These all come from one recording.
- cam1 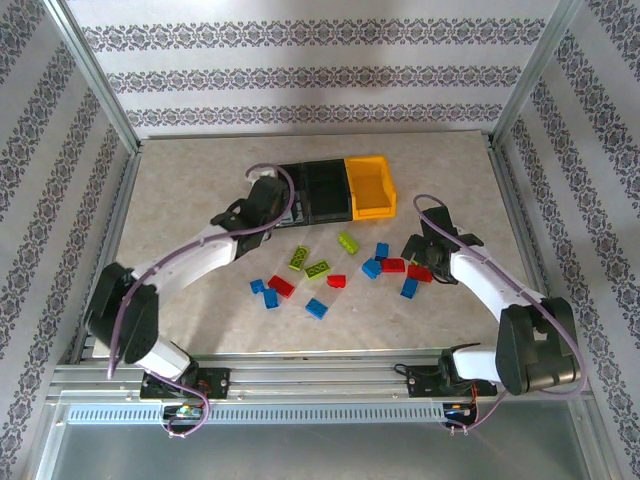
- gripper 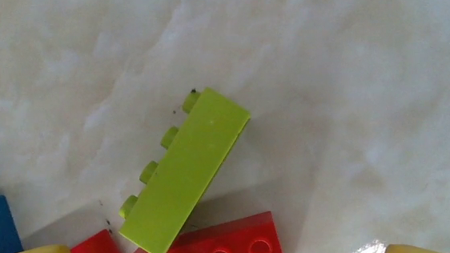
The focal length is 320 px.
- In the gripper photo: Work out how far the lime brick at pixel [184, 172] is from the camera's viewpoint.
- 11.5 cm
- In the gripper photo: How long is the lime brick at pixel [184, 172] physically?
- 6.4 cm
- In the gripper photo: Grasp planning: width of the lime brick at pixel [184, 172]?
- 2.0 cm
